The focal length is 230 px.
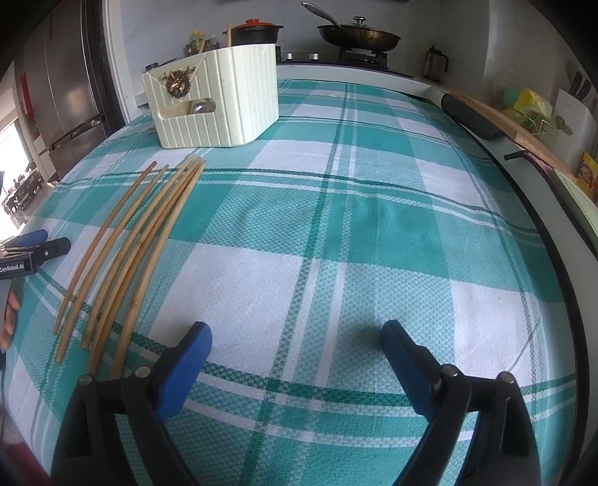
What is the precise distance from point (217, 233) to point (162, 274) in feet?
0.17

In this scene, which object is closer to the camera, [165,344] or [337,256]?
[165,344]

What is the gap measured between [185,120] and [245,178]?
0.14 meters

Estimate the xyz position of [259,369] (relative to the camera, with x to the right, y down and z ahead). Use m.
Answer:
(-0.017, 0.055, 0.103)

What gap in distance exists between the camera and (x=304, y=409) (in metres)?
0.09

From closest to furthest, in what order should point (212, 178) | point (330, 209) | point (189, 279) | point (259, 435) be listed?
point (259, 435)
point (189, 279)
point (330, 209)
point (212, 178)

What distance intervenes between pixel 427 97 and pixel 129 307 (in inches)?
30.93

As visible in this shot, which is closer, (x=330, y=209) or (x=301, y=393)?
(x=301, y=393)

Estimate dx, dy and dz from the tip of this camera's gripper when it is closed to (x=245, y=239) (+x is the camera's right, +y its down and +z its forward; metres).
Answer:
(-0.035, -0.049, 0.025)

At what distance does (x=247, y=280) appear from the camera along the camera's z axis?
13.4cm

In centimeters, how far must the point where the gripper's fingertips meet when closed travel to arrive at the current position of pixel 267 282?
2.9

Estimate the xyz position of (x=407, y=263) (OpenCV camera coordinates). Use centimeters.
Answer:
(7.4, 0.4, 13.8)

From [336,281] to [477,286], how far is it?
0.10 m

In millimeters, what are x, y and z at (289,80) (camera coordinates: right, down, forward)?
(-15, -504, 511)

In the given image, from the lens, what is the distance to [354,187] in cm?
18.8

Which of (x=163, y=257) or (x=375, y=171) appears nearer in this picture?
(x=163, y=257)

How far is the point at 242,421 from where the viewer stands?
0.282 ft

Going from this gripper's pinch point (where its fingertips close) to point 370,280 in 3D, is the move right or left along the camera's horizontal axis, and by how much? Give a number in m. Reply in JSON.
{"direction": "right", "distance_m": 0.044}

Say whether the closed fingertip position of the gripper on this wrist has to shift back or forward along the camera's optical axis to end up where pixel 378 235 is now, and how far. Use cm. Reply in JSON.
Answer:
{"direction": "forward", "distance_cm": 2.4}

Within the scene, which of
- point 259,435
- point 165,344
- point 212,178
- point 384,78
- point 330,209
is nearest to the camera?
point 259,435

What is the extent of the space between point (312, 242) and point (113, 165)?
35.7 centimetres

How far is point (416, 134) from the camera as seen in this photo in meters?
0.28

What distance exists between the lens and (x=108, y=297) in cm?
12.3

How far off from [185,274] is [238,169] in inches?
4.88

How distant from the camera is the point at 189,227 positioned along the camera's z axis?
0.16m

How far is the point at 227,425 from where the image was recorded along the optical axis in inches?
3.32

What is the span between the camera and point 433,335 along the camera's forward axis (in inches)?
4.22
